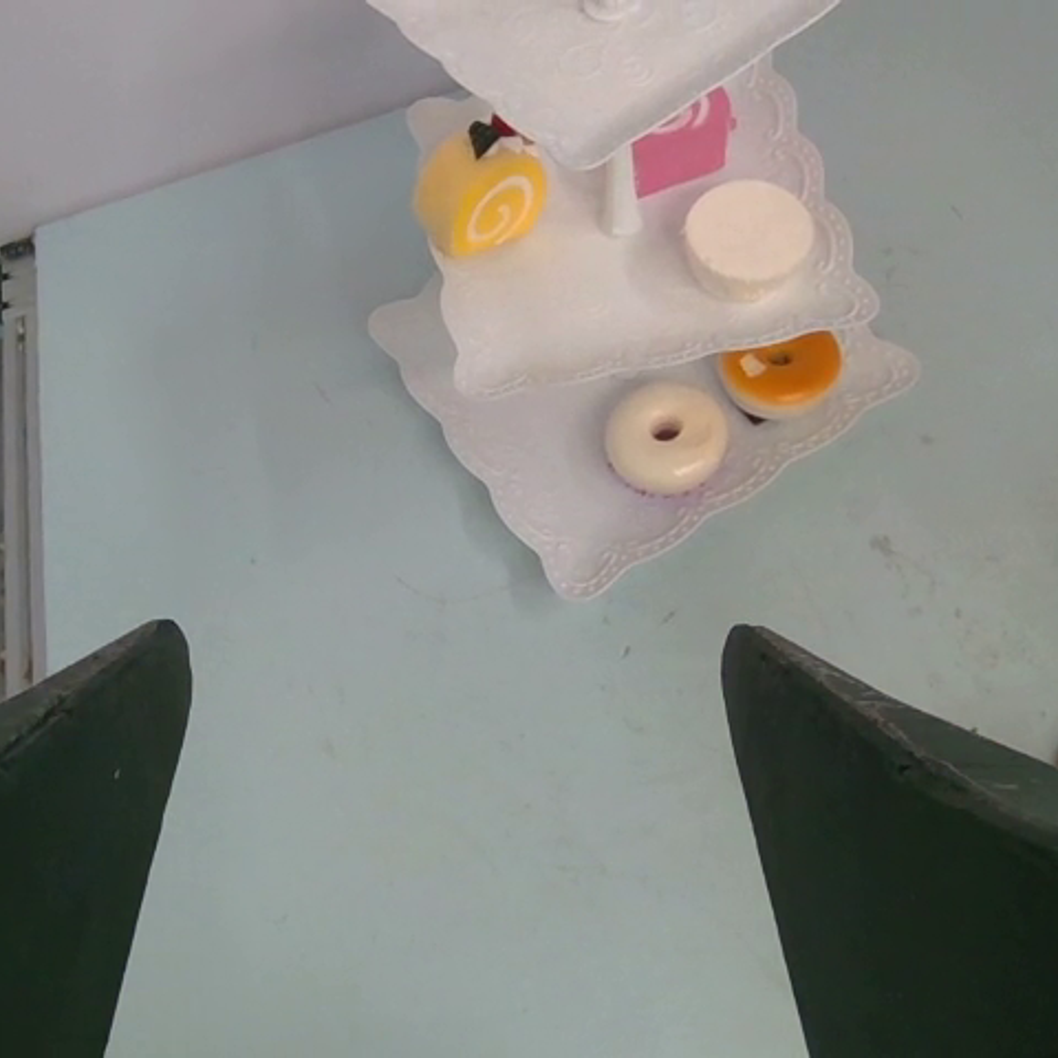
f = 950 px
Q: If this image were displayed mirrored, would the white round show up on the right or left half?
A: Left.
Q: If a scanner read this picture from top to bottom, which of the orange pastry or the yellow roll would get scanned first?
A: The yellow roll.
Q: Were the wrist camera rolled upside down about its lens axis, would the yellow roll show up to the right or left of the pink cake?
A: Right.
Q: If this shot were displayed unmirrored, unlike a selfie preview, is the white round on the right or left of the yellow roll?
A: Right.
